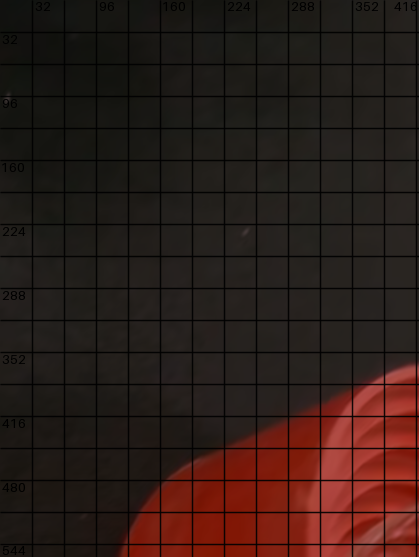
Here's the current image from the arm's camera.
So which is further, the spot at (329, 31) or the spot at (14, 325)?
spot at (329, 31)
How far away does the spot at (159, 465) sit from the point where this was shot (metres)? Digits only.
0.222
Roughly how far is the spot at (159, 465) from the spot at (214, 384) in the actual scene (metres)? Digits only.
0.026
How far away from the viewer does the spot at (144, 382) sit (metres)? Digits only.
0.228
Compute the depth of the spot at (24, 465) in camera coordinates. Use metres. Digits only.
0.200
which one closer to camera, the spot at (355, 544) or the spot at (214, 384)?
spot at (355, 544)
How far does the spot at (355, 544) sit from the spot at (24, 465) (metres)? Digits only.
0.058
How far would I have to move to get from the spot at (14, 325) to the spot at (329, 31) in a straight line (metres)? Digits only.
0.149
